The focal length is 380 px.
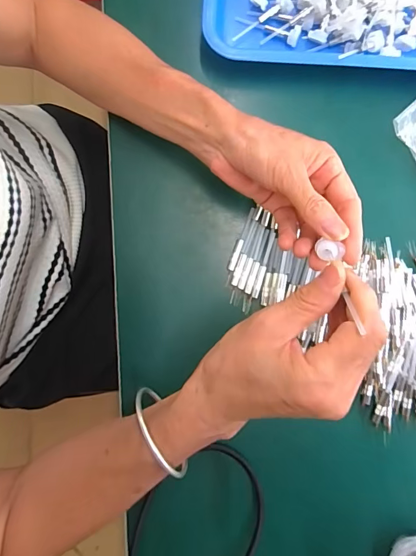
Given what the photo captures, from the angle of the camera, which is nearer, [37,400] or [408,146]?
[408,146]

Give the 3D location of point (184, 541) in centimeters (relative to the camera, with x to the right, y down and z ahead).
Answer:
(-1.9, 20.5, 35.4)

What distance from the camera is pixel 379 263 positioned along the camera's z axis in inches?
13.08

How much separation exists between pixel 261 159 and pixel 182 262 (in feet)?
0.42

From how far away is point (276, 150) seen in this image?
25.2 centimetres

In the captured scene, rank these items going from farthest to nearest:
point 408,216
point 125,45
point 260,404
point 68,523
point 408,216 → point 68,523 → point 125,45 → point 260,404

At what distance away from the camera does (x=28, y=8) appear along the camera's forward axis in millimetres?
279

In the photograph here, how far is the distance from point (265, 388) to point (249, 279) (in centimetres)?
13.1

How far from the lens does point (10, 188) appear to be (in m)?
0.30

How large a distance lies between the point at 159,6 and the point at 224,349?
1.370ft

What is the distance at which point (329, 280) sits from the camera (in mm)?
228

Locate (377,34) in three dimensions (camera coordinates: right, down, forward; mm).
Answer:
(162, -232, 328)

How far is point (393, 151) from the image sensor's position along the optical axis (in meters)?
0.35

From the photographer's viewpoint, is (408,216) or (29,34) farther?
(408,216)

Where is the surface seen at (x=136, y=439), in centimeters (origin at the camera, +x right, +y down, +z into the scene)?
(-4.9, 10.5, 28.7)

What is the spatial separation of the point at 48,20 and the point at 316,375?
32.8 centimetres

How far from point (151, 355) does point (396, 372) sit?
0.670 ft

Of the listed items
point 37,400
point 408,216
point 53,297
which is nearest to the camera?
point 408,216

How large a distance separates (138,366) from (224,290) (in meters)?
0.10

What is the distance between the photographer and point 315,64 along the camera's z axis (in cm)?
32.0

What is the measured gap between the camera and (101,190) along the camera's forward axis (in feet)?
1.57

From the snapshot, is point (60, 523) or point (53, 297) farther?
point (53, 297)

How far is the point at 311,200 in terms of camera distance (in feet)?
0.83
